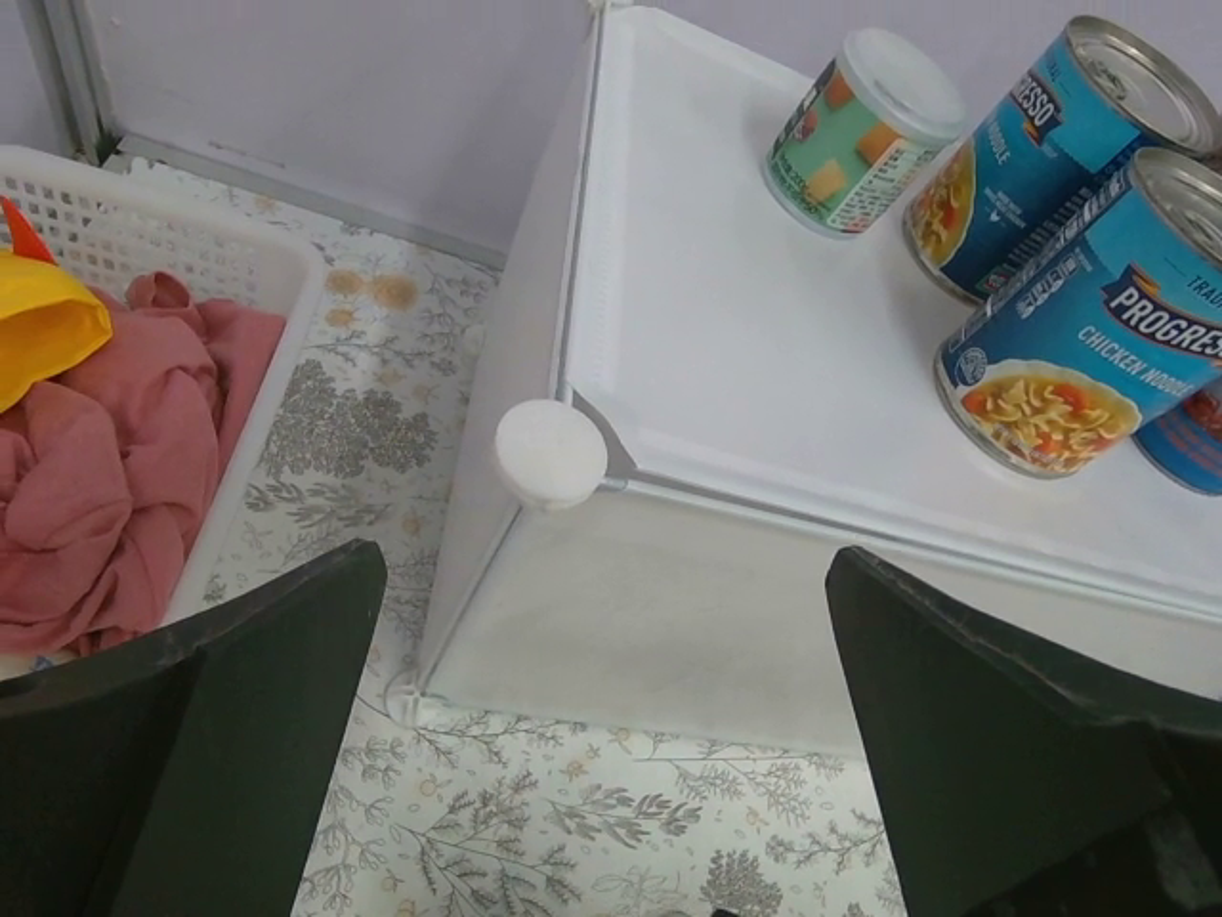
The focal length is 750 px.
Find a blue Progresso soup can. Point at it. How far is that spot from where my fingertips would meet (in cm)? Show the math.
Where the fingertips would meet: pixel (596, 561), depth ≈ 14.9 cm
Blue Progresso soup can: pixel (1100, 335), depth ≈ 27.4 cm
Ahead = object depth − fingertip depth = 27.4 − 14.9 = 12.5 cm
Right of the fingertips ≈ 18.5 cm
Down from the fingertips ≈ -6.8 cm
Total distance = √(ahead² + right² + down²) = √(12.5² + 18.5² + (-6.8)²) = 23.3 cm
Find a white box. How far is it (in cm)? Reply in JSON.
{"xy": [745, 354], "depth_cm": 29.4}
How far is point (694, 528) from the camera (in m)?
0.262
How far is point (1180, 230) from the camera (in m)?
0.248
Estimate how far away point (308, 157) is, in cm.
64.8
